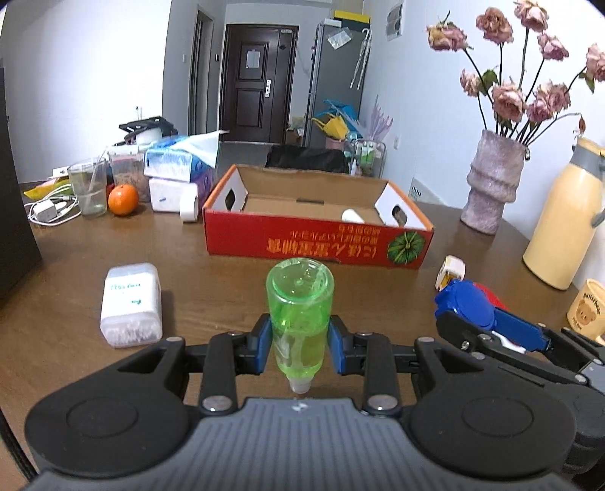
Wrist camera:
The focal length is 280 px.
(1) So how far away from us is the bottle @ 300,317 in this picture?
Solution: Depth: 121 millimetres.
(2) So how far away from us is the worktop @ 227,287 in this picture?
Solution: Depth: 340 millimetres.
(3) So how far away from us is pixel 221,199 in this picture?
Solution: Depth: 422 millimetres.
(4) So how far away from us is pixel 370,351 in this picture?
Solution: Depth: 92 millimetres.
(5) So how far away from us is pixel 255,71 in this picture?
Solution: Depth: 3910 millimetres.
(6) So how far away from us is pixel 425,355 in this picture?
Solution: Depth: 85 millimetres.
